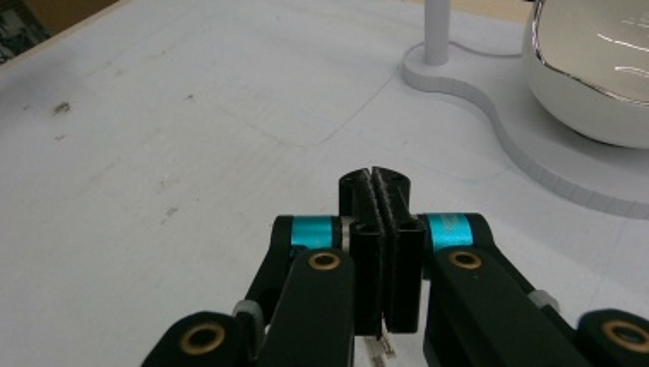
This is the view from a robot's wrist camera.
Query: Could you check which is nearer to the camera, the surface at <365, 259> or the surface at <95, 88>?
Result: surface at <365, 259>
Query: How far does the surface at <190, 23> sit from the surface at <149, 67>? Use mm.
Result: 96
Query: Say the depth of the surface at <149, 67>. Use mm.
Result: 438
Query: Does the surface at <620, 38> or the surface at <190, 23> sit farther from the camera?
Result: surface at <190, 23>
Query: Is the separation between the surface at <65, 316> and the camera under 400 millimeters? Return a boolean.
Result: True
